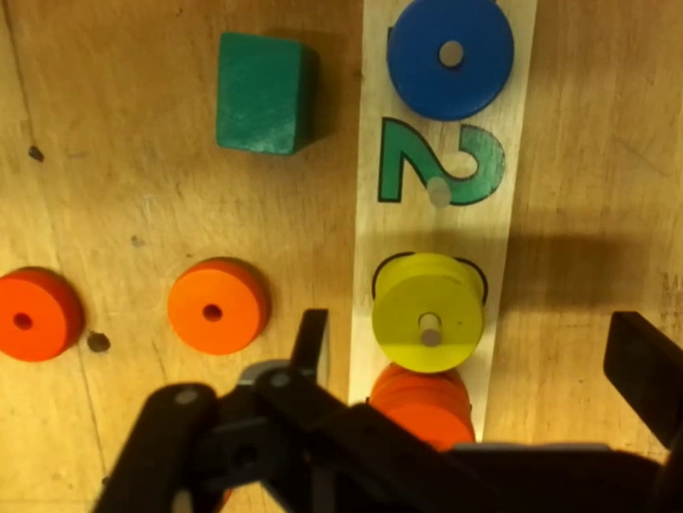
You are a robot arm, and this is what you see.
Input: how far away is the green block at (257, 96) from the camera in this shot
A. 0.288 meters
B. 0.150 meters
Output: B. 0.150 meters
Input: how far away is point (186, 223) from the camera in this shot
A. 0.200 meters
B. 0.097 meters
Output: A. 0.200 meters
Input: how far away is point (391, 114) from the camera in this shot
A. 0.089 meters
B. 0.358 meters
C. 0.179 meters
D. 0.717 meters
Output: C. 0.179 meters
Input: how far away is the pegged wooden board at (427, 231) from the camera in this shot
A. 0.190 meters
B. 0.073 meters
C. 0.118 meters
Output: A. 0.190 meters
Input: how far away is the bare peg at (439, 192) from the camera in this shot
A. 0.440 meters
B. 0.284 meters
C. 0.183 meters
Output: C. 0.183 meters
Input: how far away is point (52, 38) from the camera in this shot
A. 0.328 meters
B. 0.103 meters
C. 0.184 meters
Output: C. 0.184 meters
